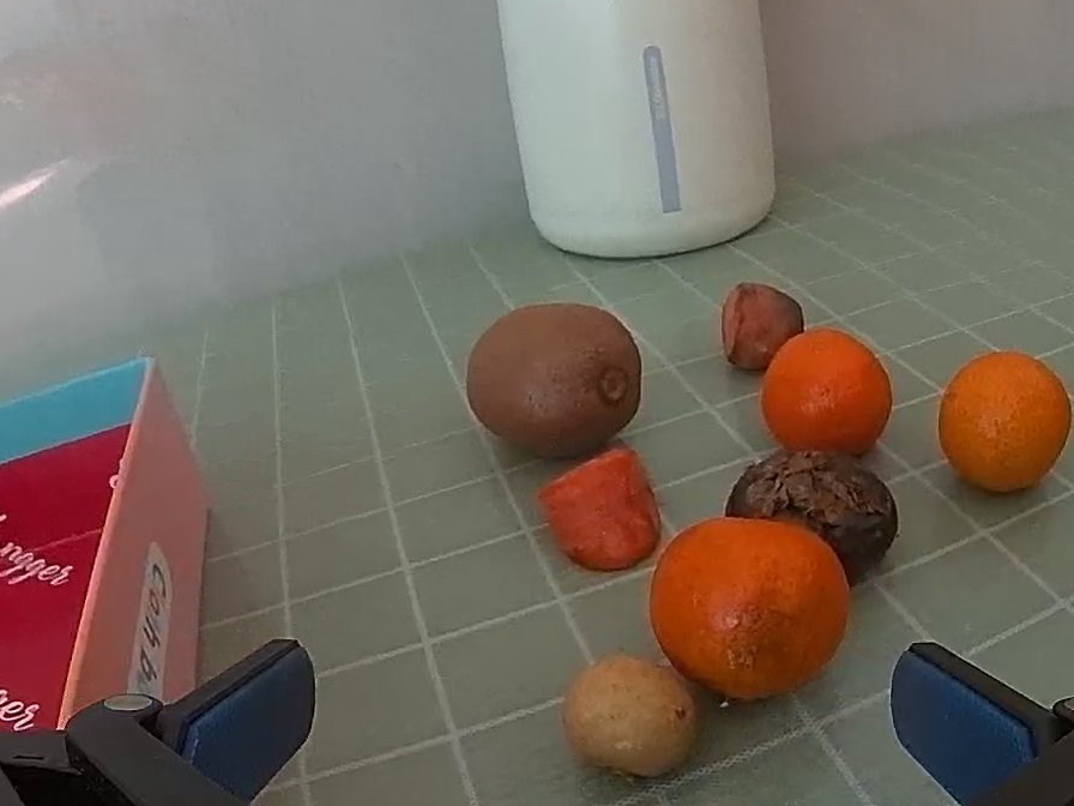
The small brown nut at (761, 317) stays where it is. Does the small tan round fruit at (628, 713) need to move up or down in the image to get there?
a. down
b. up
b
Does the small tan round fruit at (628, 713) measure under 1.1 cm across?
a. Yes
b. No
b
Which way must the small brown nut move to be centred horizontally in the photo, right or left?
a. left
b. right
a
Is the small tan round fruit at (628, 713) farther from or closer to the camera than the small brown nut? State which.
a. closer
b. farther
a
